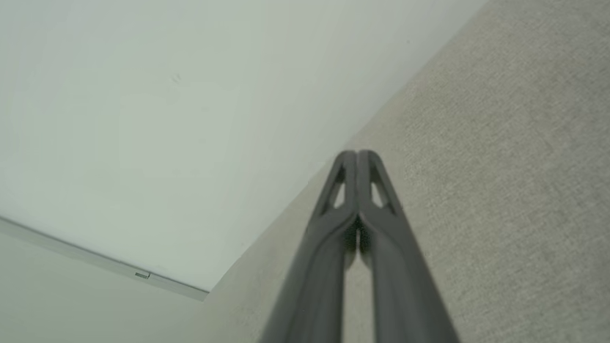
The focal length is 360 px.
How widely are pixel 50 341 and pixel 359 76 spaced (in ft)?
3.071

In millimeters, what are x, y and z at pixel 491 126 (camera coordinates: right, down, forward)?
(132, -32, 239)

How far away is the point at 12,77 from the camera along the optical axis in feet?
2.307

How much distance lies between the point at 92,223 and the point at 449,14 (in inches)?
37.18

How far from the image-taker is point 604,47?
18.4 cm

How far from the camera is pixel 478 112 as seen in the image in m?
0.261

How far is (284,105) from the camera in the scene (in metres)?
0.673

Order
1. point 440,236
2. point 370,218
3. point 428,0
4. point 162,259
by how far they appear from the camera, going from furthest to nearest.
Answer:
point 162,259
point 428,0
point 440,236
point 370,218

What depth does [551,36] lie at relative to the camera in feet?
0.747

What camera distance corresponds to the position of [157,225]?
36.99 inches

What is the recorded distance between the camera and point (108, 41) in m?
0.633

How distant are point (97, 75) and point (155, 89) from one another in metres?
0.103

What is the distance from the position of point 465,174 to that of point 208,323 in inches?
21.38

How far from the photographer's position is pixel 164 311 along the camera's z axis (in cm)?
110.1

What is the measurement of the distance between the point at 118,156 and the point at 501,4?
768 mm

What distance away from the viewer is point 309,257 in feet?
0.234

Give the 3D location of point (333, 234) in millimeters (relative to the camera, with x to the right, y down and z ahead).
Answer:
(6, 13, 76)

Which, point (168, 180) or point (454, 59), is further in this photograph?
point (168, 180)

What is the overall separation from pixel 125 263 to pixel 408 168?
0.978 m

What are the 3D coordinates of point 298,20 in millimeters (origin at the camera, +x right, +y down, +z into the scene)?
(-11, -245, 567)

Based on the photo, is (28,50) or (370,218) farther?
(28,50)

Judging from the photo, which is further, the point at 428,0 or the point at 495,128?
the point at 428,0

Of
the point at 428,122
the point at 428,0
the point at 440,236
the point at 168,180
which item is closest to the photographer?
the point at 440,236
